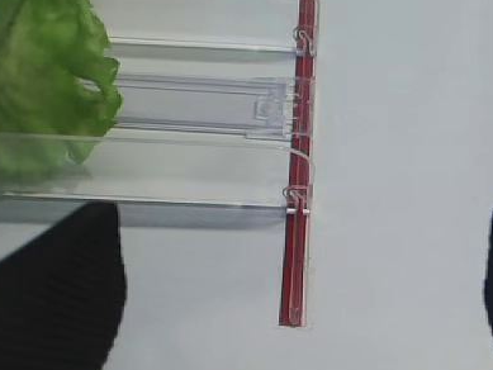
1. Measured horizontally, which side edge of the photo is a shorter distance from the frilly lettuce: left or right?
left
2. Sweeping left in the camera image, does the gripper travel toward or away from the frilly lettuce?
toward
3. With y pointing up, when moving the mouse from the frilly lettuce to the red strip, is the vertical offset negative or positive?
negative
